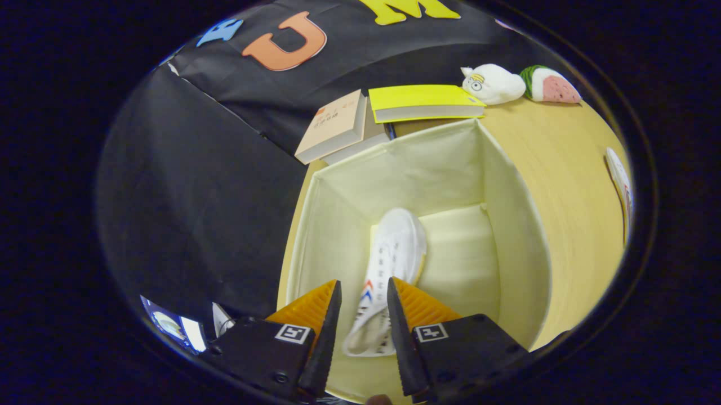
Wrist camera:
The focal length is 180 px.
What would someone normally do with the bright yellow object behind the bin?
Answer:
Read it
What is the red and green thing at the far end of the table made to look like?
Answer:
A watermelon slice
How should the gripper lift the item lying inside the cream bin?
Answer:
Grip the shoe gently across its sides and lift it straight up so it clears the bin walls.
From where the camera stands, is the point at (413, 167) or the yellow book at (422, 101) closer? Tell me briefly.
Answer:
It looks like the point at (413, 167) is nearer.
